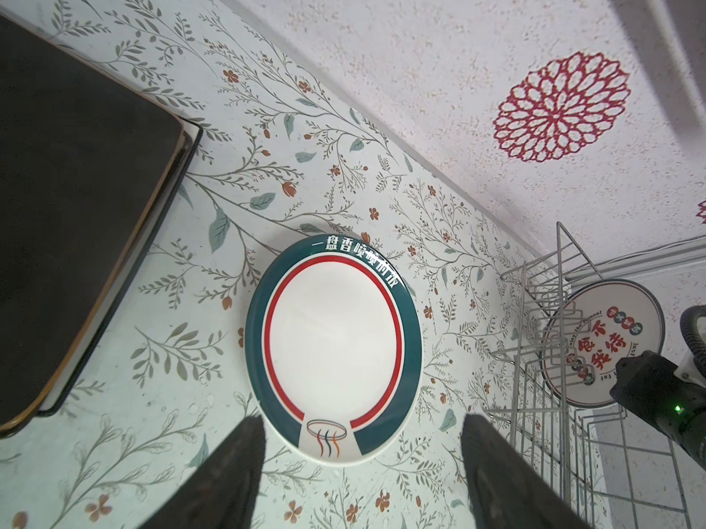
1. How far does the camera sit from the black square plate at <56, 230>, in cm?
about 17.0 cm
2. How much should the hand move up or down, in its own frame, to line up with the black square plate at <56, 230>, in cm?
2.7 cm up
3. To center the gripper on the black square plate at <56, 230>, go left or right?
left
